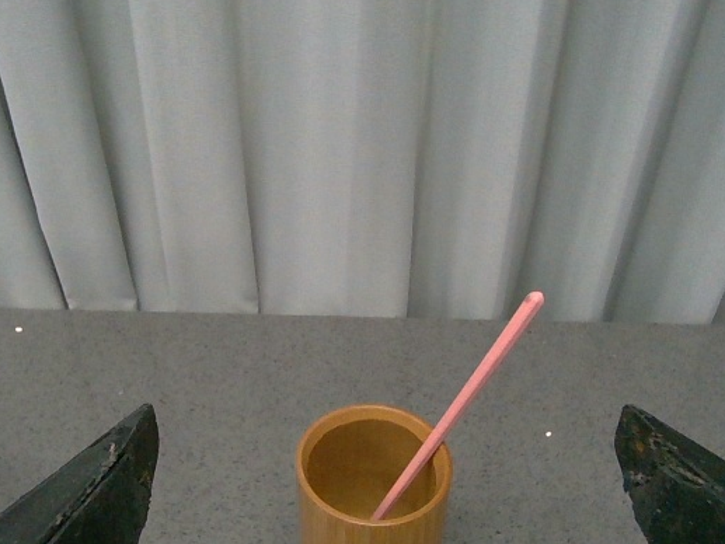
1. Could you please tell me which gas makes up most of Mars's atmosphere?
Mars's atmosphere is mostly carbon dioxide.
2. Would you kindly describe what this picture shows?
A pink stick leans inside an orange-brown cup on a grey speckled surface, with a pale grey curtain behind it and dark gripper fingers at both sides.
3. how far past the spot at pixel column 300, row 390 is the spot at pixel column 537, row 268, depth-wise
146 mm
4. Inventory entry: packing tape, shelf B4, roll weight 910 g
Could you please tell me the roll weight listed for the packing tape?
The listed roll weight is 910 g.
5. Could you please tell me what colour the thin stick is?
Salmon pink
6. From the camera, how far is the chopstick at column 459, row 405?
277 mm
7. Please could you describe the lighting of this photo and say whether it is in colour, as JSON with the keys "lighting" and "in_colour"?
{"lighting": "soft and even", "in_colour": true}
